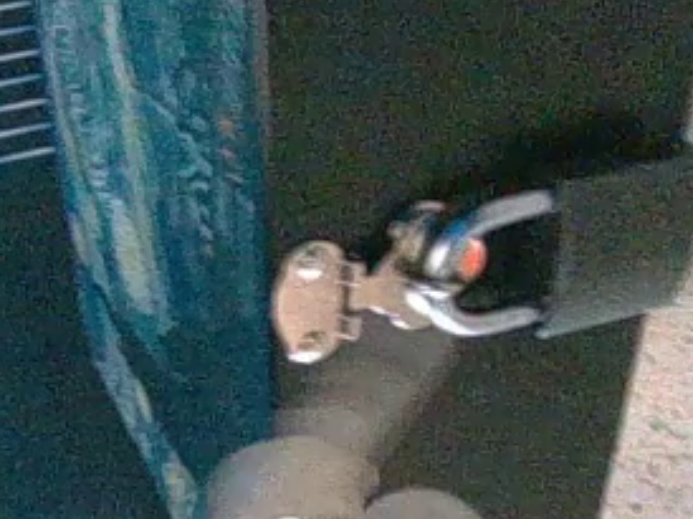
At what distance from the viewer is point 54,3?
258 millimetres

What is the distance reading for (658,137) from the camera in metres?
0.19

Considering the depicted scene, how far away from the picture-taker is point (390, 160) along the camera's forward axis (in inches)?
6.37

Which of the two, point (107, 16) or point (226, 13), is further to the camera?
point (107, 16)

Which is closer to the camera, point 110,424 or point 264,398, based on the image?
point 264,398

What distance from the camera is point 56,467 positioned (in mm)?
721

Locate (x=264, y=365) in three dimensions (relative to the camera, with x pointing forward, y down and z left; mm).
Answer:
(171, 19, 14)

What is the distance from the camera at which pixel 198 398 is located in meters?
0.22

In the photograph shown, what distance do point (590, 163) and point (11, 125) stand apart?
637 mm

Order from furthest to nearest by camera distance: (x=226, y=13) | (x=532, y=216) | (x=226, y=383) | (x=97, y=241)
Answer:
1. (x=97, y=241)
2. (x=226, y=383)
3. (x=532, y=216)
4. (x=226, y=13)

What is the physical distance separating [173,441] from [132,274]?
0.05 m

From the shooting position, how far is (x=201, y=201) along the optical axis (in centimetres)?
18.1

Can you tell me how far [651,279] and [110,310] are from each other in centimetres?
16.5

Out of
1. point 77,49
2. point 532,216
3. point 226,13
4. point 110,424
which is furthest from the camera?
point 110,424

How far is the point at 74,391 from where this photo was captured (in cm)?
73.3

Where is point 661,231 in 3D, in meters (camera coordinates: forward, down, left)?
(0.179, -0.004, -0.054)

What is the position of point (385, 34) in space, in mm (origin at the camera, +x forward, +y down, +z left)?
(152, -33, -5)

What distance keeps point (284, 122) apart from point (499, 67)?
0.124 ft

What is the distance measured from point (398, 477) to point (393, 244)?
0.176ft

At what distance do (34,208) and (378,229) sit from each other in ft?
2.04

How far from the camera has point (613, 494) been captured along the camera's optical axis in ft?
0.77

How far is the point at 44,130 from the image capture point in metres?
0.75
